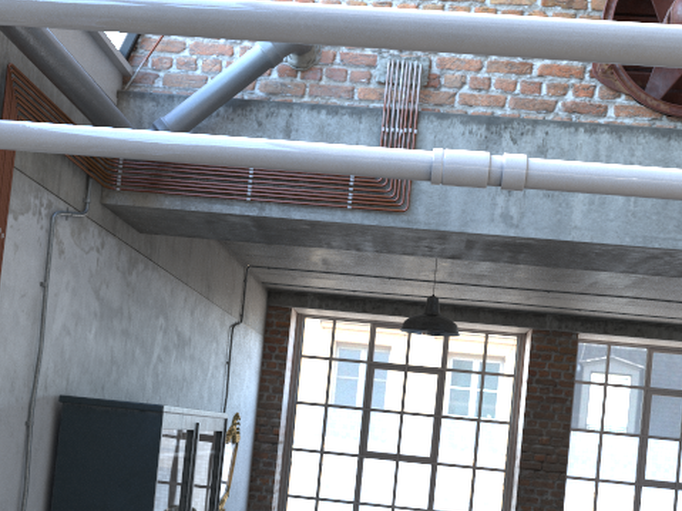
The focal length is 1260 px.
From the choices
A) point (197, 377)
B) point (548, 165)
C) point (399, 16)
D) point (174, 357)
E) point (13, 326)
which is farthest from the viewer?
point (197, 377)

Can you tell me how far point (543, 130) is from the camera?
7.20m

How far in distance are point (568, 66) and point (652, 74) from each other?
50cm

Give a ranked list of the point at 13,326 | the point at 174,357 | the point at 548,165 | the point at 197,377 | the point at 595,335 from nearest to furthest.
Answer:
the point at 548,165 → the point at 13,326 → the point at 174,357 → the point at 197,377 → the point at 595,335

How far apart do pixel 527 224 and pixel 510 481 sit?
9208mm

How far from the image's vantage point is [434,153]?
13.0 feet

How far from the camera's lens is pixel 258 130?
7.29m

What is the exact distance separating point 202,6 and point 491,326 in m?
13.0

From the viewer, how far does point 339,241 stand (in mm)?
7898

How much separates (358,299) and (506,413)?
2444 millimetres

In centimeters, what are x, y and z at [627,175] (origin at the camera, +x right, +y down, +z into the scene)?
(86, -24, 391)

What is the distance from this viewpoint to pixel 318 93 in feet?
24.3

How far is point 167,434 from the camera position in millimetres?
6894

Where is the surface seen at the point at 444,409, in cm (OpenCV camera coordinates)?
(132, 196, 1605)

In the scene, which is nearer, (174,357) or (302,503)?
(174,357)

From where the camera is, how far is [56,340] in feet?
21.6

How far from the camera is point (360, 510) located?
15921mm

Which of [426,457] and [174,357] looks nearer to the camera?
[174,357]

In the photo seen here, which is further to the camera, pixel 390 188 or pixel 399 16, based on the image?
pixel 390 188

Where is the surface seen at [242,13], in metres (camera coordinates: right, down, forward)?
(-0.21, -0.51, 2.71)

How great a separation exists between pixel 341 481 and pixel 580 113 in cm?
951

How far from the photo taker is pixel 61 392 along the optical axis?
6.76 metres

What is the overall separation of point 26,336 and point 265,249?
19.8 feet
